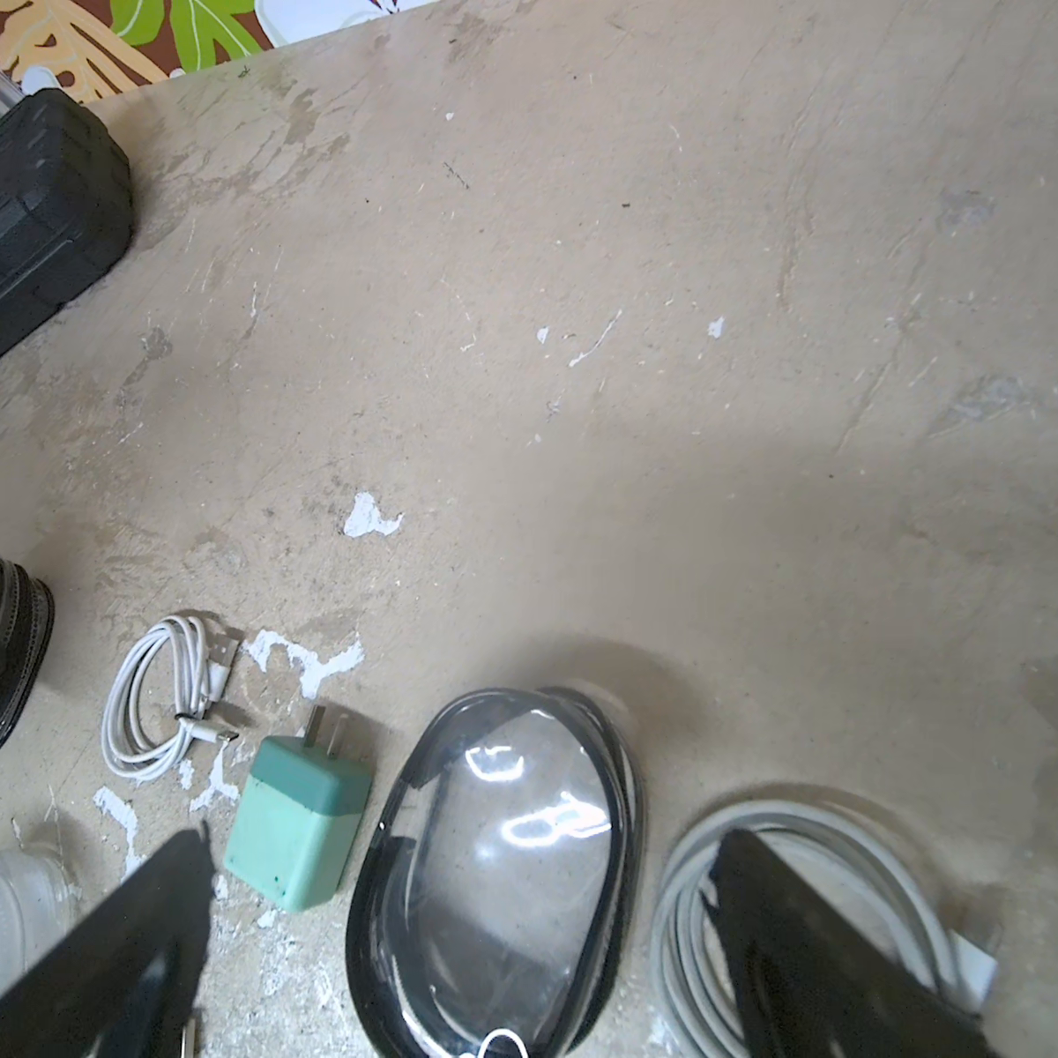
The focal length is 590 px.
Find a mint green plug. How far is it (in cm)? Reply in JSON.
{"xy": [306, 791], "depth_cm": 21.6}
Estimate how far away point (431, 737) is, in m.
0.20
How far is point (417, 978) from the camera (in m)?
0.19
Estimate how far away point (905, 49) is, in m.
0.24
